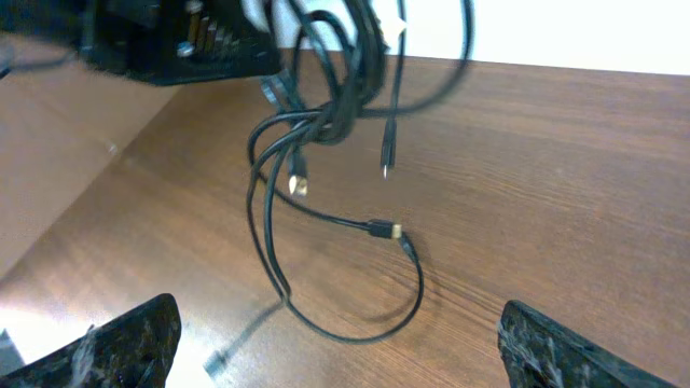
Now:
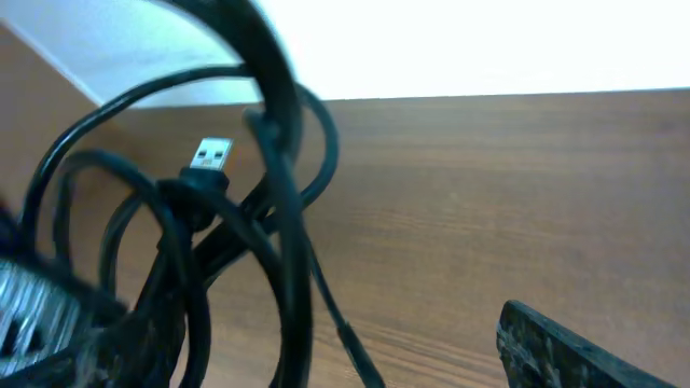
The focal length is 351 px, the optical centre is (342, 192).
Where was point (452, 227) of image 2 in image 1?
[552, 202]
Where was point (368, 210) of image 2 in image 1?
[464, 170]
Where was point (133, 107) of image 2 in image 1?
hidden
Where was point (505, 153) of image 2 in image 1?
[632, 136]
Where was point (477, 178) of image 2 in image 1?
[592, 157]
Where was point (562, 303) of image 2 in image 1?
[667, 299]
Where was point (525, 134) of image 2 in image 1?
[664, 118]
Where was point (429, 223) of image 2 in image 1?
[528, 193]
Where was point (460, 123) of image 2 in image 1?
[585, 98]
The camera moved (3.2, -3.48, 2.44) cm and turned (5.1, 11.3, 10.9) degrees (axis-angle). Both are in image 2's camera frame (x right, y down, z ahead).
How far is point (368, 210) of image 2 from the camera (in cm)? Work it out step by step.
In image 1: (464, 170)
Lens distortion: small
Corrected for the turn = (464, 170) rotated by (-5.1, -11.3, -10.9) degrees = (387, 186)
Shift in y = 186 − 210 = -24 px
Pixels from centre = 186 − 192 = -6 px
Depth = (focal length × move down − pixels from centre × move ahead) ÷ shift = (351 × (-3.48) − (-6) × 2.44) ÷ (-24) = (-1221.48 − (-14.64)) ÷ (-24) = -1206.84 ÷ (-24) = 50.3 cm
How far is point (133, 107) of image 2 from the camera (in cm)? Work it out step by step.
In image 1: hidden, so can't triangulate
Depth ≈ 89.2 cm
